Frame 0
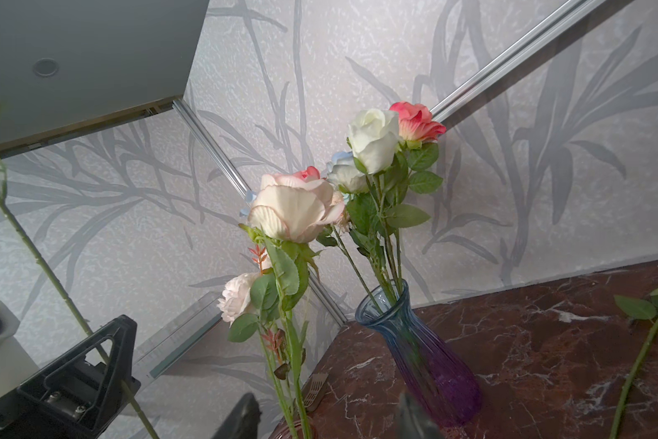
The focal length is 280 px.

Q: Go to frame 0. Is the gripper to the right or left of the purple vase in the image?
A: left
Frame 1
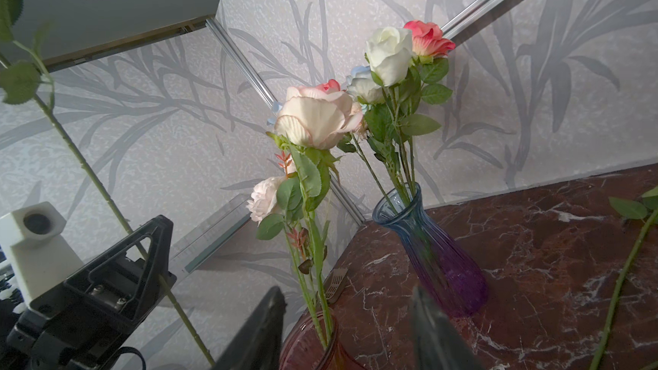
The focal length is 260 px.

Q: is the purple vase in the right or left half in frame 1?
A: right
